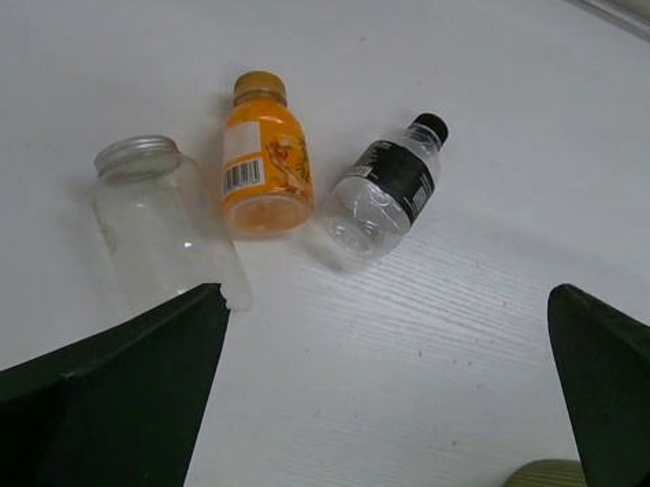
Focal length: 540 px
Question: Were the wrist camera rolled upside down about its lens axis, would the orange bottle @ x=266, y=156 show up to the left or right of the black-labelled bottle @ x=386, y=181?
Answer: Right

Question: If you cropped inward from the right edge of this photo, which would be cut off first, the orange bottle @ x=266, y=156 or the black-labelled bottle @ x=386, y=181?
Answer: The black-labelled bottle

